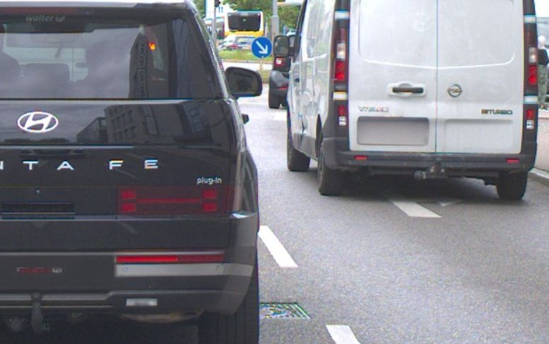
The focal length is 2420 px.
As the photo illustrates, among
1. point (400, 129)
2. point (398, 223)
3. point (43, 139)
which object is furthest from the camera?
point (400, 129)

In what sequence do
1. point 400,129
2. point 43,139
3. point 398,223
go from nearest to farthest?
point 43,139 → point 398,223 → point 400,129

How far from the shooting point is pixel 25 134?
9172 millimetres

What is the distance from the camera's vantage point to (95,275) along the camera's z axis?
957cm

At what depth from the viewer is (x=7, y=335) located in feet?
32.2

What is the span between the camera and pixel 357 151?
20778 mm

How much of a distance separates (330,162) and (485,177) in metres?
4.36

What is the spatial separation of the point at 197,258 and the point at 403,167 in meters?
11.3

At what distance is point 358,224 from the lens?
62.3ft

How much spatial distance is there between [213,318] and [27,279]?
76 centimetres

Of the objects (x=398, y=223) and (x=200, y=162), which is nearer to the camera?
(x=200, y=162)

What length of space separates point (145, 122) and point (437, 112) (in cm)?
1139

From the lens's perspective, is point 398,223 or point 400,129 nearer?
point 398,223

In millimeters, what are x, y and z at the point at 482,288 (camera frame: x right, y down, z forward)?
(1246, 691, 14656)

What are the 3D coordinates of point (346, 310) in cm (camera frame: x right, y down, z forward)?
(39, 74, 1320)

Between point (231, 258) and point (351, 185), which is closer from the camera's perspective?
point (231, 258)

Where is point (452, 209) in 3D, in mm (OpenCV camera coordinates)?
(1517, 310, 20784)

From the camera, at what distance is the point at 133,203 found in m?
9.56

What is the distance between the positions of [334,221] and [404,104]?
1806 mm

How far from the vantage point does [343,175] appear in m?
21.7

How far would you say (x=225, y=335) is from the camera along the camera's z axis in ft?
33.7

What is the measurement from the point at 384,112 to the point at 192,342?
35.2 feet

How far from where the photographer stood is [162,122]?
956 centimetres
